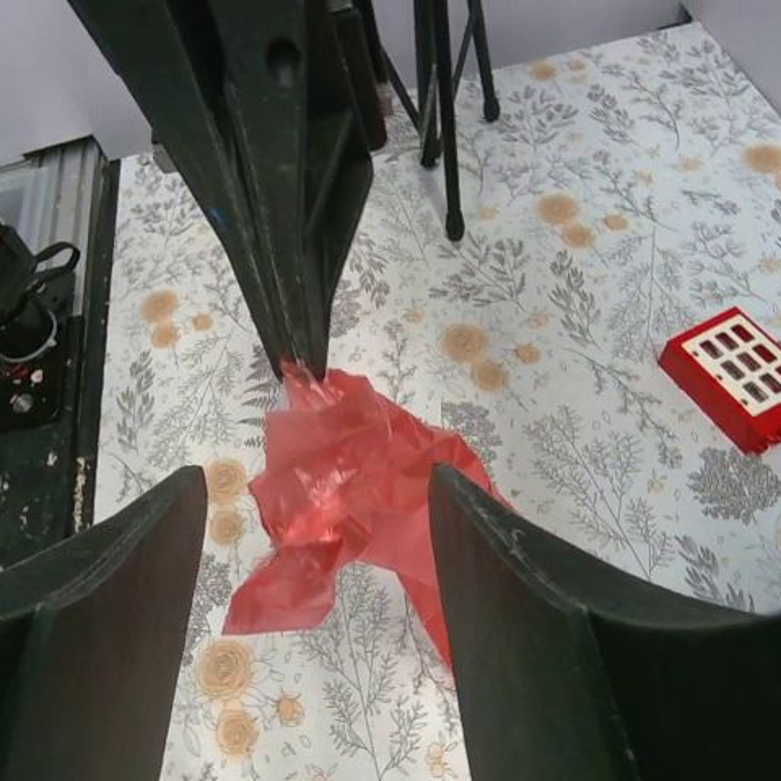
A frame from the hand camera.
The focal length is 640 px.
From the camera's view, is it false that the small red block seen at (x=736, y=373) is to the right of the gripper? Answer in JSON.
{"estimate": "no"}
For a grab at the centre of this view, which way would the grab be too far relative to the small red block seen at (x=736, y=373), left or right? Answer in JSON.
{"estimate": "left"}
